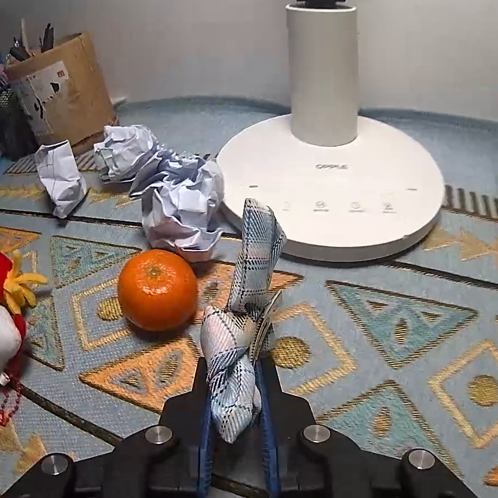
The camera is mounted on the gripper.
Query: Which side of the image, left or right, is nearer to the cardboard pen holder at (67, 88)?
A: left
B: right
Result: A
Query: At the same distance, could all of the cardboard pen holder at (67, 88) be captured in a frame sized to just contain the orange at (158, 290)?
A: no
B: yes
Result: A
